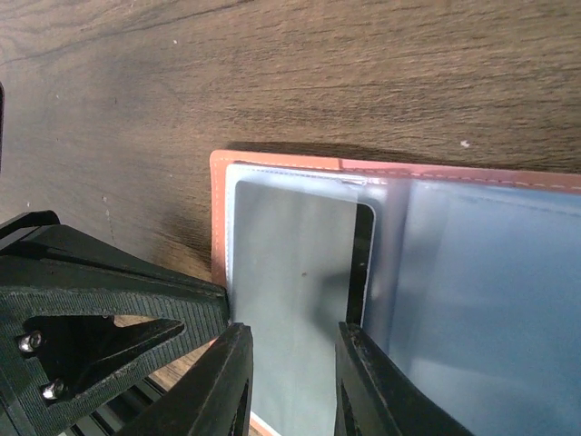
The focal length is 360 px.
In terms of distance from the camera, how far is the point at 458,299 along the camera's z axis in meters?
0.086

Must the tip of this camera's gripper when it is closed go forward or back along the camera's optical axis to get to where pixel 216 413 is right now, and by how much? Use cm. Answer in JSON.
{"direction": "back", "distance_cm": 3.2}

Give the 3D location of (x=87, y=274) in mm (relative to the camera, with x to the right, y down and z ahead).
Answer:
(-69, 19, 120)

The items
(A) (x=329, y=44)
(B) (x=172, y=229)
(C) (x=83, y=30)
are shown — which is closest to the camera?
(A) (x=329, y=44)

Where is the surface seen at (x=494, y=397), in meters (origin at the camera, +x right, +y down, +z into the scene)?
(0.050, 0.043, 0.085)

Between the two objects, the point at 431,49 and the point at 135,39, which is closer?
the point at 431,49

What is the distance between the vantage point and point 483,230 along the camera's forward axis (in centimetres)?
8.2

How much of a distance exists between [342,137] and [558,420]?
8.7cm

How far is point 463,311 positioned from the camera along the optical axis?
8.6 centimetres

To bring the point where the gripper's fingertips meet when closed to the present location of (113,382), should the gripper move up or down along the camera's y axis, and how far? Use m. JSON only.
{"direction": "down", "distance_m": 0.026}

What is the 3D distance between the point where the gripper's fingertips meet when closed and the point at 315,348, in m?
0.016

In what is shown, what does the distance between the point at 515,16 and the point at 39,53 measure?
0.300 metres

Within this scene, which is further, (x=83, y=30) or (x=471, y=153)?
(x=83, y=30)

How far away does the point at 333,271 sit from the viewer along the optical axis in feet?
0.335

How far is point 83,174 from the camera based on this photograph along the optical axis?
22.3cm

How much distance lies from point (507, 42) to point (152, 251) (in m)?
0.166

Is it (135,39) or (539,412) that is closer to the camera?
(539,412)

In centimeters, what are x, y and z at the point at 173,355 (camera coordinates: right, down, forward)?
(-4.3, 5.1, 13.2)

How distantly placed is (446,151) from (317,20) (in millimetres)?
58

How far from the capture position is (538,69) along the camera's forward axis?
0.077 metres

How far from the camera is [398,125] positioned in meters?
0.097

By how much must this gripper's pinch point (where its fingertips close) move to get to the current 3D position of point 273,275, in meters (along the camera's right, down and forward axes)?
(-0.007, -0.015, 0.022)

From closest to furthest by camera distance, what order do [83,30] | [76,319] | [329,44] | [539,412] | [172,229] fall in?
[539,412] → [329,44] → [76,319] → [172,229] → [83,30]

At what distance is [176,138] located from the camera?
16.0 centimetres

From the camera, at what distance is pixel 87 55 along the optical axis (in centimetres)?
20.8

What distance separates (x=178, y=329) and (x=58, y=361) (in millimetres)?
42

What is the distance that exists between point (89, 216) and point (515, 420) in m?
0.233
